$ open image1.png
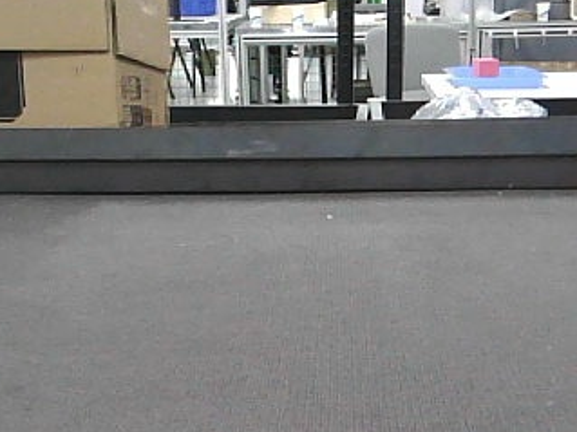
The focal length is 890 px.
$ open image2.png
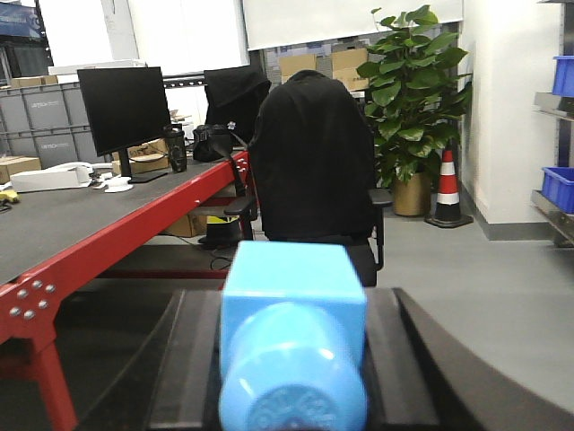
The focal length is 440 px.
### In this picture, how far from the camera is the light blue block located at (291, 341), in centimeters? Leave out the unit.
7.9

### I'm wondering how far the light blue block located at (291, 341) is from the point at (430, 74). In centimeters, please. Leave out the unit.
343.5

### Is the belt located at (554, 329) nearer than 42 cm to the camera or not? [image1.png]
nope

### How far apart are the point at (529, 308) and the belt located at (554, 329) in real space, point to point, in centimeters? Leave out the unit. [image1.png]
4.5

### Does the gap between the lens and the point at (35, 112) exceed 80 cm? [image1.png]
yep

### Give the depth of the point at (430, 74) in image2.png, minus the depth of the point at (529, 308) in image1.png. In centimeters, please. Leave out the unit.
256.8

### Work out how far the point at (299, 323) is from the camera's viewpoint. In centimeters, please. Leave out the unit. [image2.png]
8.3

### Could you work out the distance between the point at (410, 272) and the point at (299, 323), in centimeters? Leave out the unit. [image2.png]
277.8

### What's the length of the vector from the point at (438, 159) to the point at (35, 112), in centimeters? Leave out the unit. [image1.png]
47.3

